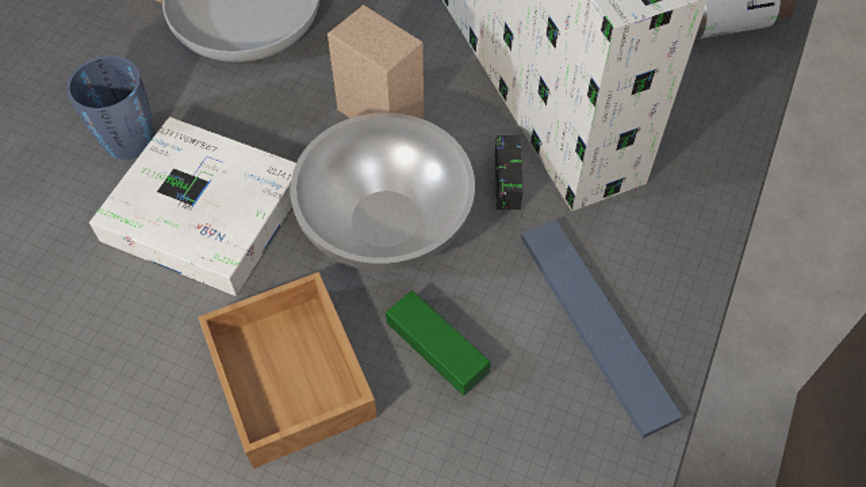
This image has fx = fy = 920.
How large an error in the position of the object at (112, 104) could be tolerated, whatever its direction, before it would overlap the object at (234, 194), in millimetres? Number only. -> 10
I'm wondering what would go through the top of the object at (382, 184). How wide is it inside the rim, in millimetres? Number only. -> 129
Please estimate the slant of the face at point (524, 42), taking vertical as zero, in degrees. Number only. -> 0
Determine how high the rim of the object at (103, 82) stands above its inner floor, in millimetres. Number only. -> 64
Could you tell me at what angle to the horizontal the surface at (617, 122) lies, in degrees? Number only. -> 90
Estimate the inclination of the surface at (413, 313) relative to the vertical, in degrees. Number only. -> 90
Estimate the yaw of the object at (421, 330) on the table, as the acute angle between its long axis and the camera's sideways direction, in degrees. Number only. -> 46
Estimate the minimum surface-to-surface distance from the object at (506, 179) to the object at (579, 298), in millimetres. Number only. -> 24
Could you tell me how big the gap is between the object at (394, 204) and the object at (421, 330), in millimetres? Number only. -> 17
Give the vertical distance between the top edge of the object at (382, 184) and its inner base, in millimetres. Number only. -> 47
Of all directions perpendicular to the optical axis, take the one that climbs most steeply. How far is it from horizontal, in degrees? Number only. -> 32
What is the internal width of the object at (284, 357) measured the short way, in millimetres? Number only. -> 82
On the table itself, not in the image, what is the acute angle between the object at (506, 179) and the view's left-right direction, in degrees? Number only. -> 90
